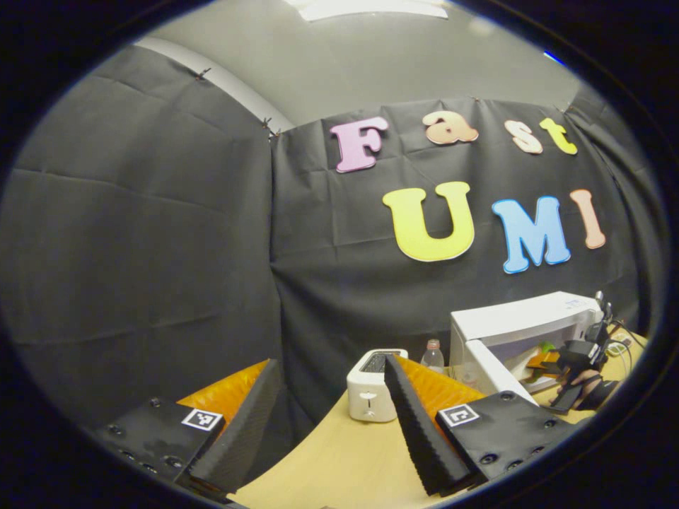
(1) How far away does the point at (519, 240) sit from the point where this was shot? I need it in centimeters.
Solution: Roughly 67.6 centimeters from the viewpoint.
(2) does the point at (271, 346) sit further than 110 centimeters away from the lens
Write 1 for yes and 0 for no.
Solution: 0
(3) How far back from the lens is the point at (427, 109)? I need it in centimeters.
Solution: The point at (427, 109) sits about 90.8 centimeters away.
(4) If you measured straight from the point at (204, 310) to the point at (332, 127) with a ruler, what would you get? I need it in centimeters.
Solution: Roughly 115.5 centimeters.
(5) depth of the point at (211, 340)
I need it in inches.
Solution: Depth: 22.7 inches.
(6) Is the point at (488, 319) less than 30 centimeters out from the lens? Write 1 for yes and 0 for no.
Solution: 0
